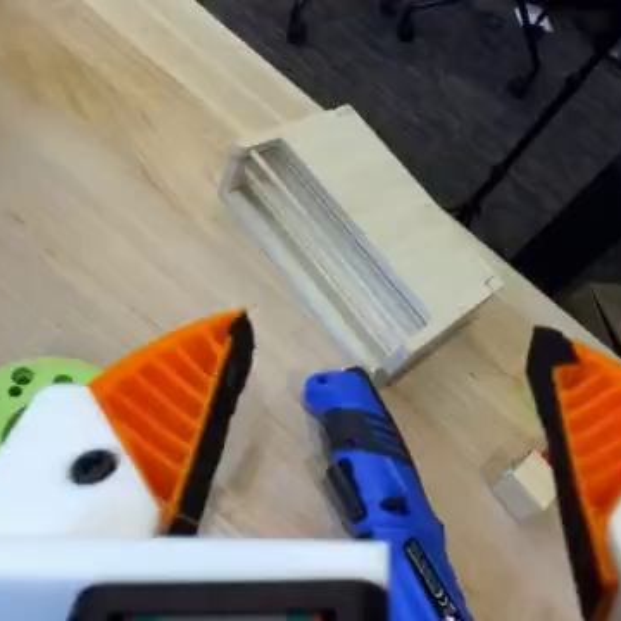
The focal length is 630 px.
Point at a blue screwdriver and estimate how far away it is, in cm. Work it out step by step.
Pixel: (370, 466)
Opposite edges: (345, 518), (420, 484)
Span in the image = sqrt((420 - 345)^2 + (518 - 484)^2) = 82 px
True span ≈ 4.6 cm
Distance from the camera = focal length * true span / span in the image = 630 * 4.6 / 82 = 35.3 cm
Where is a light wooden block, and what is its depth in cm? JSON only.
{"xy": [361, 233], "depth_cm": 42.1}
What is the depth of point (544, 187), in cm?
217.2
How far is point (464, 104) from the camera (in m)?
2.21
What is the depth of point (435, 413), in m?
0.44
